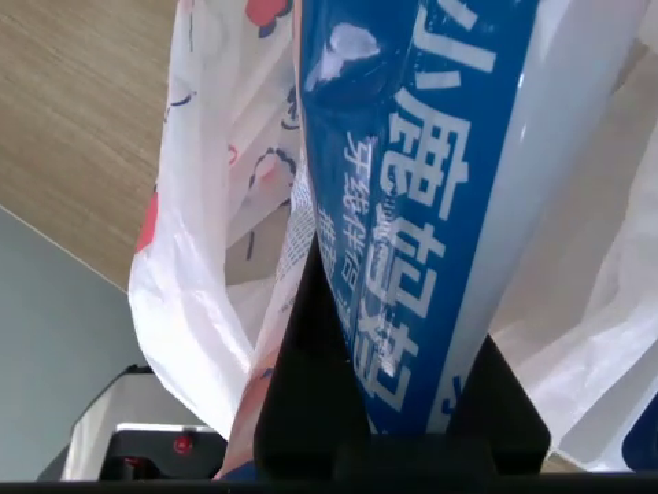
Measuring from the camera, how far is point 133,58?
0.279 m

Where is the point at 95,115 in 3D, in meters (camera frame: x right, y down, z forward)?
(-0.147, -0.082, 0.278)

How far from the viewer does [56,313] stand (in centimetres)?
96.5

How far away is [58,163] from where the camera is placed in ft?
0.912

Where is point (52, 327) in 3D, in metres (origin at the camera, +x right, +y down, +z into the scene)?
(-0.601, 0.174, 0.966)

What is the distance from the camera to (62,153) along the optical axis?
27.8 cm

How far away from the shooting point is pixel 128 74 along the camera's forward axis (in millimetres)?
278

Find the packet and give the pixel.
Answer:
(439, 235)

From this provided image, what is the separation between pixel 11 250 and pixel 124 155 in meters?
0.920

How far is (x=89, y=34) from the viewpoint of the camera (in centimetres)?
28.3

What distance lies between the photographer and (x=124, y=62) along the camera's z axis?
27.9 cm

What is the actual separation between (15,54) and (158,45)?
97 mm

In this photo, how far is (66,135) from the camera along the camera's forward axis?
0.916 ft
